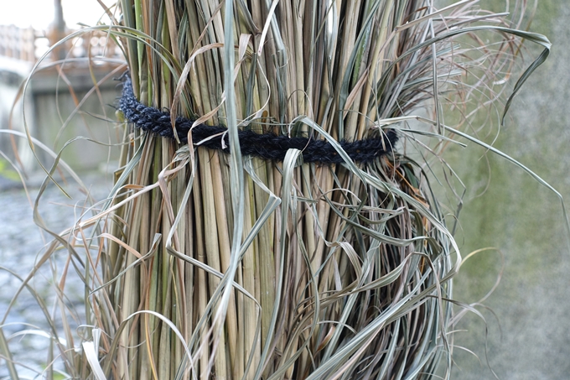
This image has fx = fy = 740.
How far do you reckon the black rope @ (250, 138) is from pixel (263, 301)?
14.1 centimeters

nearer the camera? pixel (415, 174) or pixel (263, 301)
Pixel (263, 301)

please estimate depth for the black rope @ (250, 138)
60.1 centimeters

Please tell me the depth of pixel (204, 243) as seen from the camera.
62.9 centimeters

What's the z-distance of pixel (217, 230) from the camera?
62.2 centimeters

